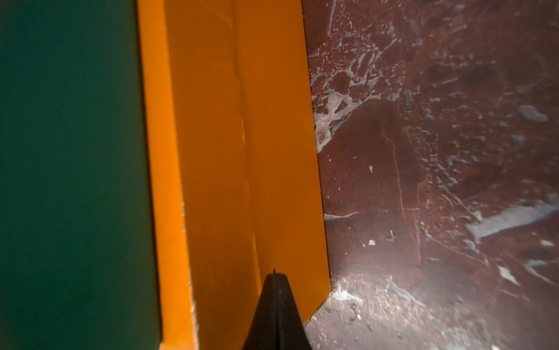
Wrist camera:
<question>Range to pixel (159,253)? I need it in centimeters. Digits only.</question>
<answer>10.0</answer>
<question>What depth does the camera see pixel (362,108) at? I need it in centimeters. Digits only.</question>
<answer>14.3</answer>
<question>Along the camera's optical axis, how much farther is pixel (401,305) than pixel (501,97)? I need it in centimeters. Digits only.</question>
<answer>3.6</answer>
